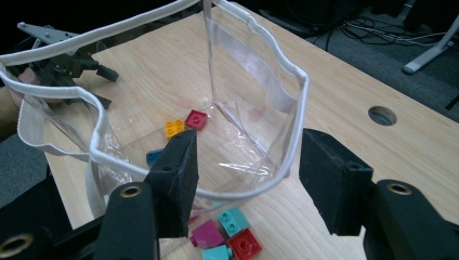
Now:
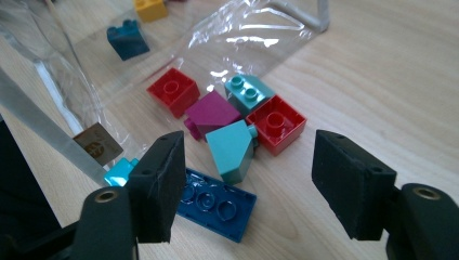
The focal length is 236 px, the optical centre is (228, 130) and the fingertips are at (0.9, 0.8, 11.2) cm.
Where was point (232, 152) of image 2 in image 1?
out of view
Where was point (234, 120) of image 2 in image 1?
[220, 244]
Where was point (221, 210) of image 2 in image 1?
out of view
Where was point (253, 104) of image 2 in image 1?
[233, 234]
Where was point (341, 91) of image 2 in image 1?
[289, 225]
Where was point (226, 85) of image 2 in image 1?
[219, 217]
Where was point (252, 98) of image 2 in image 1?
[233, 230]
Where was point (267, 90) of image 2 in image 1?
[243, 223]
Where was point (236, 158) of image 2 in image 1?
out of view
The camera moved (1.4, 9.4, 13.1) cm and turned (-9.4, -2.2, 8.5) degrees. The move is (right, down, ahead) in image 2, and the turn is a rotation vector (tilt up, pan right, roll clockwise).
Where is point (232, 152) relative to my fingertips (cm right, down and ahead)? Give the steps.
Match in image 1: out of view, so can't triangulate
Estimated depth: about 15.3 cm
Right of the camera = (x - centre x) * depth / focal length = (232 - 228) * 15.3 / 236 = 0.3 cm
Down from the camera = (y - centre y) * depth / focal length = (152 - 130) * 15.3 / 236 = 1.4 cm
Offset = (right, down, depth) - fingertips = (0.3, 1.4, 15.3) - (0.9, 0.8, 11.2) = (-0.6, 0.6, 4.1) cm
Between the fingers? no
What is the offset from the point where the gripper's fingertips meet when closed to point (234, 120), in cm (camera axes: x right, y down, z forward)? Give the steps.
Match in image 1: (220, 244)
Lens distortion: small
Corrected for the turn = (220, 244) rotated by (9.4, 2.2, -8.5) degrees = (242, 199)
Parallax in y = 199 - 120 = 79 px
Pixels from centre = 199 - 130 = 69 px
Depth = (focal length * move down - pixels from centre * move ahead) / parallax = (236 * 9.4 - 69 * 13.1) / 79 = (2218.4 - 903.9) / 79 = 1314.5 / 79 = 16.6 cm
Right of the camera = (x - centre x) * depth / focal length = (234 - 228) * 16.6 / 236 = 0.4 cm
Down from the camera = (y - centre y) * depth / focal length = (120 - 130) * 16.6 / 236 = -0.7 cm
Offset = (right, down, depth) - fingertips = (0.4, -0.7, 16.6) - (0.9, 0.8, 11.2) = (-0.5, -1.5, 5.4) cm
Between the fingers? no
